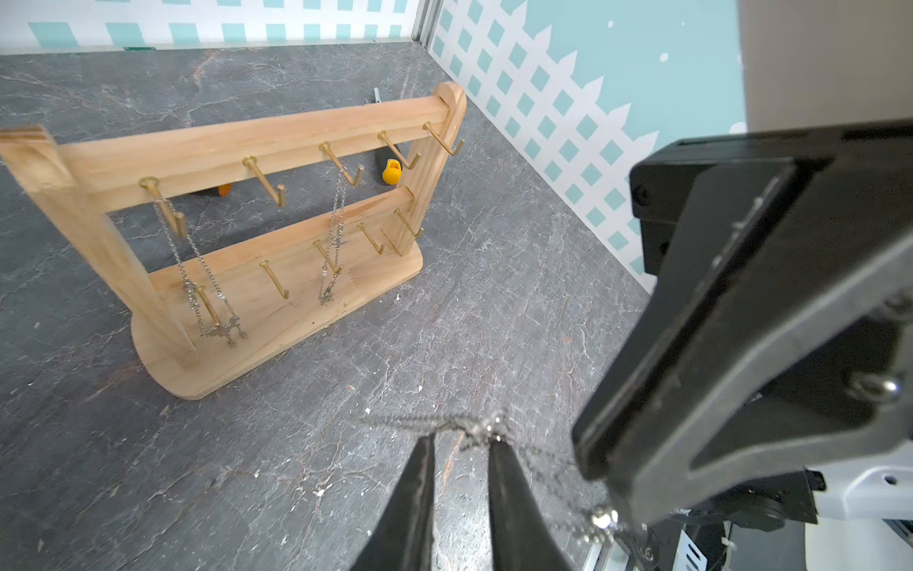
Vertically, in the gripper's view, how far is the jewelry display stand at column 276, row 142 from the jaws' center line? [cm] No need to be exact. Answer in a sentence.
Moving 7cm up aligns it.
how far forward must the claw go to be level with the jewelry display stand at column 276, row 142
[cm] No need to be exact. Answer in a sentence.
The jewelry display stand at column 276, row 142 is 11cm ahead.
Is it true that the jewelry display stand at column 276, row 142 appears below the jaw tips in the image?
No.
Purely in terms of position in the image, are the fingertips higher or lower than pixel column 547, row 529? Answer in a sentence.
The fingertips are higher in the image.
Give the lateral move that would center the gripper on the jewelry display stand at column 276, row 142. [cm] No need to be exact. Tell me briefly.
Should be 9cm left.
